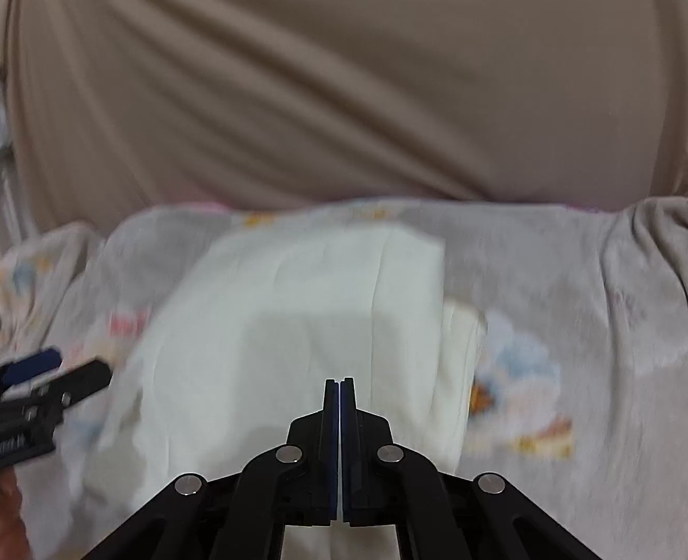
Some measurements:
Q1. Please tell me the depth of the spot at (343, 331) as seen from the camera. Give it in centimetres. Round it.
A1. 19 cm.

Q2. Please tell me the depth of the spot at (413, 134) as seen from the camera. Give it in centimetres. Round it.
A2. 39 cm.

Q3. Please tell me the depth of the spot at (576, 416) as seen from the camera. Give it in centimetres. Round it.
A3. 20 cm.

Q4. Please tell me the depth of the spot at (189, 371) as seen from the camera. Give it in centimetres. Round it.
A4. 18 cm.

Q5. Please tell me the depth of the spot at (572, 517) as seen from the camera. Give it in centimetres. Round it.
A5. 13 cm.

